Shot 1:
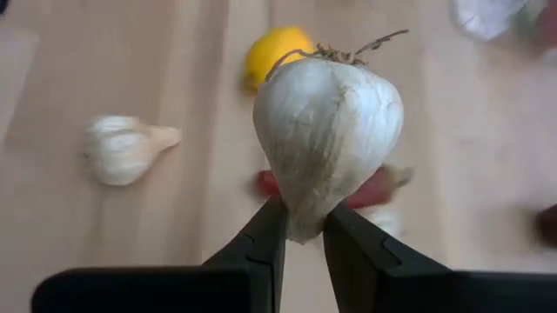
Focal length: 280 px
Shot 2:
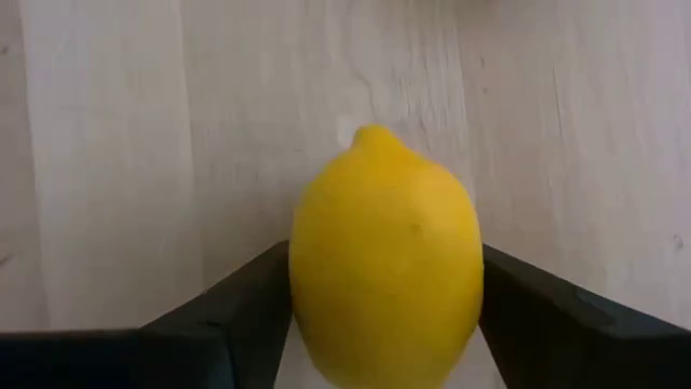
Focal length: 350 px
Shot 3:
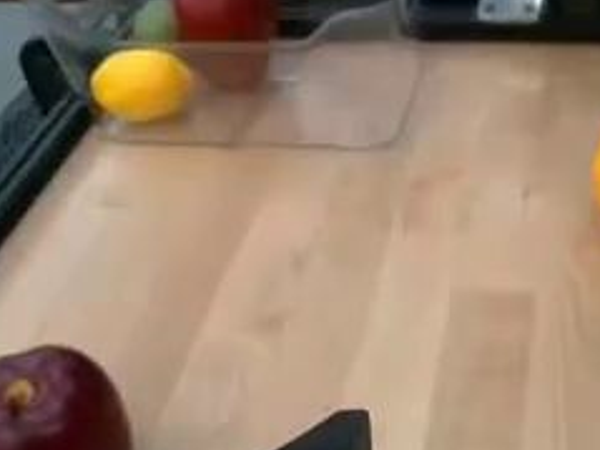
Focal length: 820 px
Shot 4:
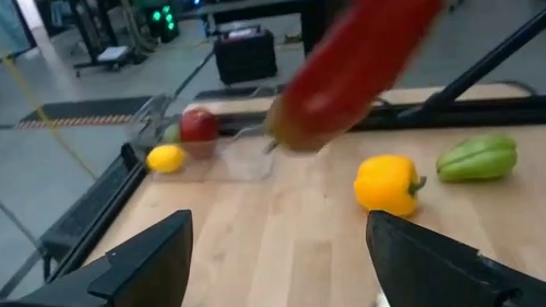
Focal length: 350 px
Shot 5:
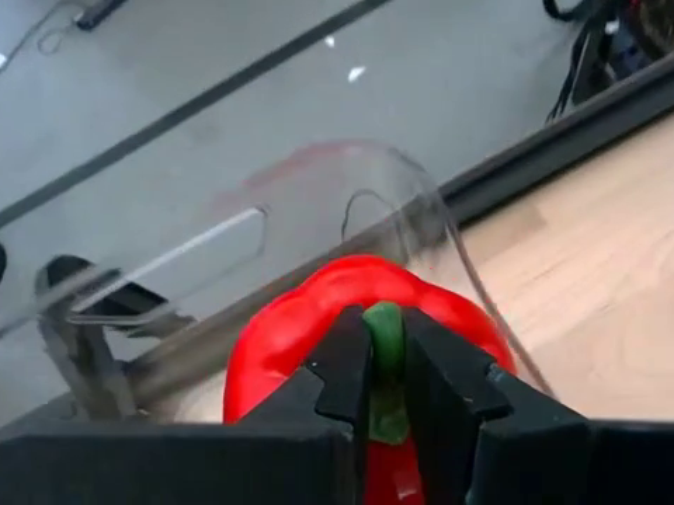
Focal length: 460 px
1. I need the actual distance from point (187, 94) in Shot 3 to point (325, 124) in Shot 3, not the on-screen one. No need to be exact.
0.10 meters
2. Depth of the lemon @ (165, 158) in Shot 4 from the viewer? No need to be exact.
0.61 meters
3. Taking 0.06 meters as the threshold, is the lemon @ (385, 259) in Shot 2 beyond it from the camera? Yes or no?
Yes
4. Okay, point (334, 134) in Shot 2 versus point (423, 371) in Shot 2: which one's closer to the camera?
Point (423, 371) in Shot 2
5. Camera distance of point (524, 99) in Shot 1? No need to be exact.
0.38 meters
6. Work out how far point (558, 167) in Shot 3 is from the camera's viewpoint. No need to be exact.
0.53 meters
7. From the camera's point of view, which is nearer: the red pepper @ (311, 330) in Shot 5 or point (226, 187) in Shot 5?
The red pepper @ (311, 330) in Shot 5
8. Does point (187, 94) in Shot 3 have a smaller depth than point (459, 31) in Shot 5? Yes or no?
Yes
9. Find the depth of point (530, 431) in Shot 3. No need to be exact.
0.38 meters
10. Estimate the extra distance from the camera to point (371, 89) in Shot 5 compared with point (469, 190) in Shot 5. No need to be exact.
1.14 meters
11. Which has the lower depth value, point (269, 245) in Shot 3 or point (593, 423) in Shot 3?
Point (593, 423) in Shot 3
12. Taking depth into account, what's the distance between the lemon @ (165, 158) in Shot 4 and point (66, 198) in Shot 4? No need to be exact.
1.90 meters
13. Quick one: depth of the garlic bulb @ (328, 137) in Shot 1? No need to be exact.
0.07 meters
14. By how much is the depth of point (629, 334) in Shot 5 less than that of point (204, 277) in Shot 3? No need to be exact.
0.33 meters
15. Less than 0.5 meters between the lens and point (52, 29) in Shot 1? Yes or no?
Yes
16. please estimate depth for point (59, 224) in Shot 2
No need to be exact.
0.11 meters
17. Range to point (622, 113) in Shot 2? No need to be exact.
0.13 meters
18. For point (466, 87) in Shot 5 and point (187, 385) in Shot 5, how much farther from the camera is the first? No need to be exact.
1.04 meters
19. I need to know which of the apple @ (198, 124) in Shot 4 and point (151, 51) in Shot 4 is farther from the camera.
Point (151, 51) in Shot 4
